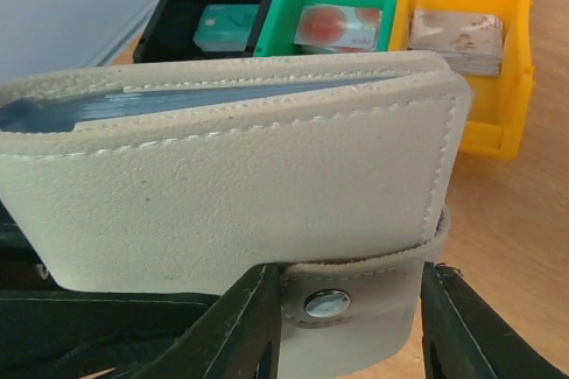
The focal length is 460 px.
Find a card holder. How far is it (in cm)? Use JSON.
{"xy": [234, 173], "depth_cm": 7.5}
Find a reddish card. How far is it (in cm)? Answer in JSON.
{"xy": [337, 27], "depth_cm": 48.9}
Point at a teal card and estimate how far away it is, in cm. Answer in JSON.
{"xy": [225, 27], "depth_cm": 51.7}
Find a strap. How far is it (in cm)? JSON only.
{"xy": [377, 288], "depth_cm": 10.5}
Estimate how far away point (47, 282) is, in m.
0.094
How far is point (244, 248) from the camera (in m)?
0.088
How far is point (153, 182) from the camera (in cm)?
7.2
